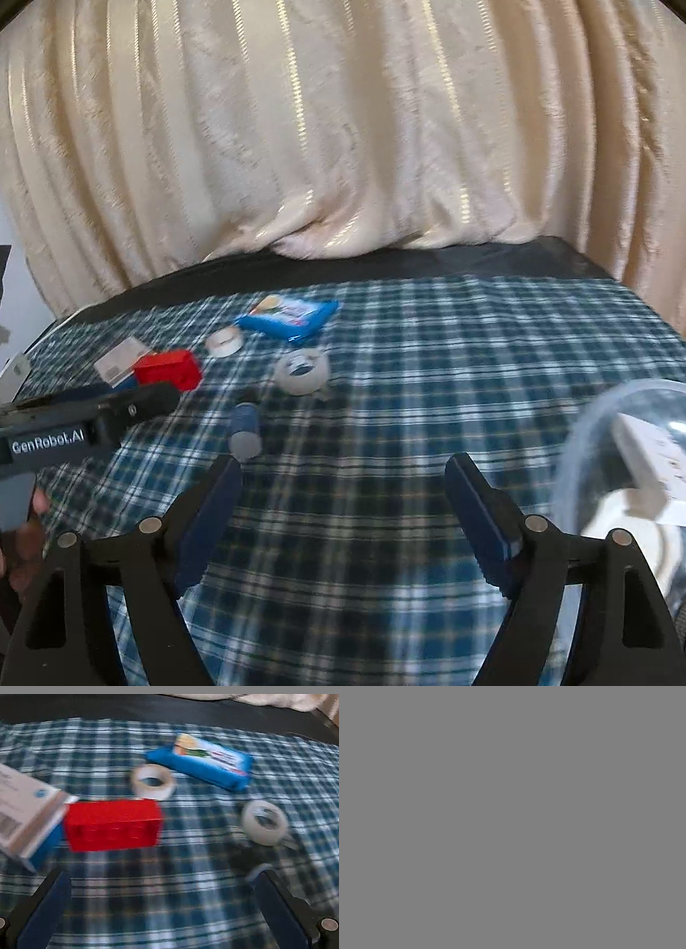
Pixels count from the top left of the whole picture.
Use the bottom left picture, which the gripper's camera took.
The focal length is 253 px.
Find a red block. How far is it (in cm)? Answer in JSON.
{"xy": [113, 825], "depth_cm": 16.3}
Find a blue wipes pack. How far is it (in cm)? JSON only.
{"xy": [202, 760], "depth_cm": 24.0}
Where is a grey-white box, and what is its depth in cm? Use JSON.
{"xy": [10, 807], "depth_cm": 16.6}
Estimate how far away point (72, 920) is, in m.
0.139
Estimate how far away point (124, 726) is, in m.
0.304
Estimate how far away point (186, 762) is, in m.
0.242
